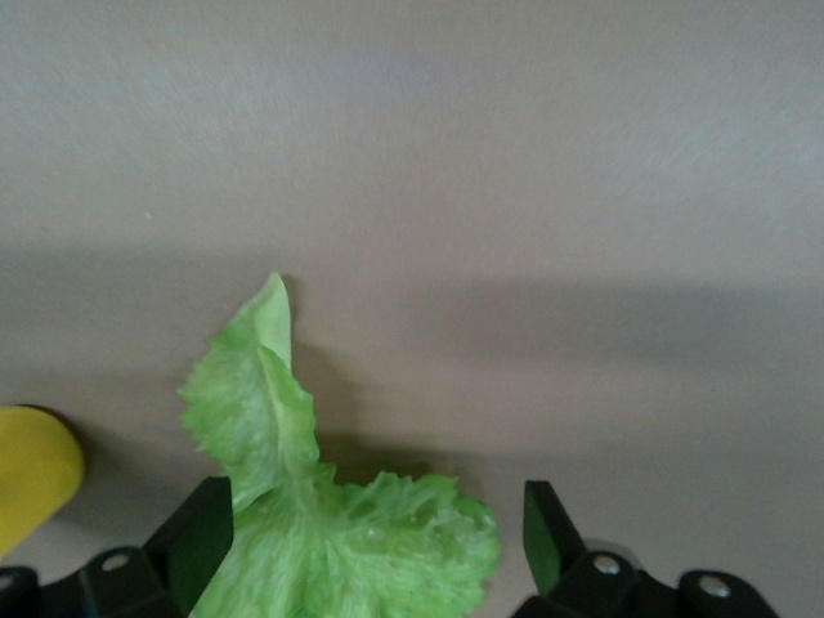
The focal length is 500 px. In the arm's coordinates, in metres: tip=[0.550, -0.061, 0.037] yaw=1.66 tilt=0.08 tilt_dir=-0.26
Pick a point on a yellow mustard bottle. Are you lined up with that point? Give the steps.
Yellow mustard bottle: at (41, 456)
Going straight down, the gripper lands at: (382, 489)
Error right in the image ≈ -0.123 m
Error up in the image ≈ 0.007 m
Image right, in the arm's axes = (cos(yaw), sin(yaw)) = (cos(1.66), sin(1.66)) = (-0.089, 0.996)
Image up, in the arm's axes = (-sin(yaw), cos(yaw)) = (-0.996, -0.089)
Move = error right * image right + error up * image up = -0.123 * (-0.089, 0.996) + 0.007 * (-0.996, -0.089) = (0.004, -0.123) m
New position = tip + move = (0.550, -0.061) + (0.004, -0.123) = (0.554, -0.184) m
Length of the move = sqrt(0.004^2 + (-0.123)^2) = 0.123 m
Lined up (within 0.02 m)? 0.123 >= 0.02, so no
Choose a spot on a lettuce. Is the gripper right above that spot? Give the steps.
Lettuce: at (399, 546)
Going straight down, the gripper lands at: (382, 489)
Error right in the image ≈ 0.004 m
Error up in the image ≈ -0.037 m
Image right, in the arm's axes = (cos(yaw), sin(yaw)) = (cos(1.66), sin(1.66)) = (-0.089, 0.996)
Image up, in the arm's axes = (-sin(yaw), cos(yaw)) = (-0.996, -0.089)
Move = error right * image right + error up * image up = 0.004 * (-0.089, 0.996) + (-0.037) * (-0.996, -0.089) = (0.036, 0.007) m
New position = tip + move = (0.550, -0.061) + (0.036, 0.007) = (0.586, -0.054) m
Length of the move = sqrt(0.036^2 + 0.007^2) = 0.037 m
Lined up (within 0.02 m)? 0.037 >= 0.02, so no
